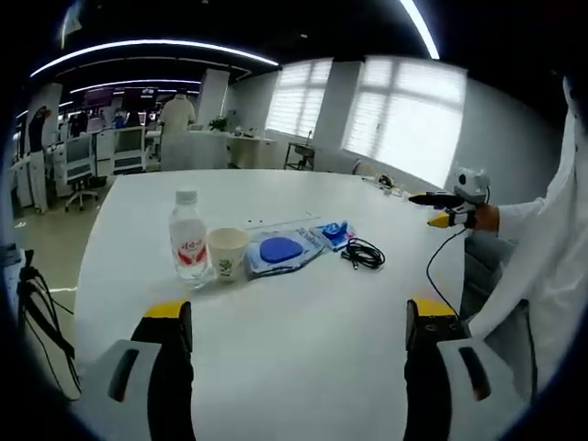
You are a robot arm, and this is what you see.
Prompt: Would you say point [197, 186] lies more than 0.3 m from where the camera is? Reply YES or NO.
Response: YES

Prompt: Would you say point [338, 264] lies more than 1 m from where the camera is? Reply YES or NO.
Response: NO

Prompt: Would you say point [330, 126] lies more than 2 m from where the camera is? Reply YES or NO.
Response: YES

